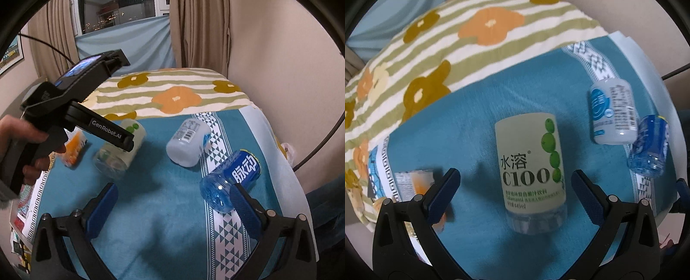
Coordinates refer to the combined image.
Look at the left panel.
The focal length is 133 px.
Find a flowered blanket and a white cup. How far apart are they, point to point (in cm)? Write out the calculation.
Flowered blanket: at (177, 94), depth ≈ 74.8 cm
White cup: at (187, 142), depth ≈ 20.3 cm
Offset in the image plane ≈ 30.2 cm
Depth offset = 74.8 - 20.3 = 54.5 cm
Distance = sqrt(offset in the image plane^2 + depth offset^2) = sqrt(30.2^2 + 54.5^2) = 62.3 cm
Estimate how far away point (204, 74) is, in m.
0.958
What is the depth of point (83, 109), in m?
0.094
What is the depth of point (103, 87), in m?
0.887
